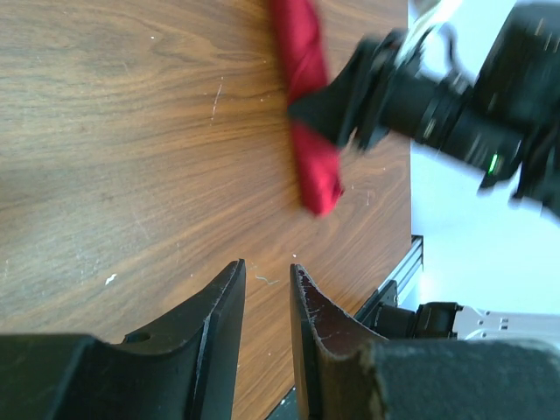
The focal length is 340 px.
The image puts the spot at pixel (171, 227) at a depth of 260mm.
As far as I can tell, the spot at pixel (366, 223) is 555mm from the camera.
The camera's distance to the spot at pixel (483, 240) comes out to 736mm.
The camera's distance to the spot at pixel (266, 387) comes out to 373mm.
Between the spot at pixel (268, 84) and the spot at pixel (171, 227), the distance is 172mm.
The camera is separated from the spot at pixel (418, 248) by 806mm.
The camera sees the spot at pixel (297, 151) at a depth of 375mm.
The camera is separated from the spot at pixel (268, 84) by 336mm.
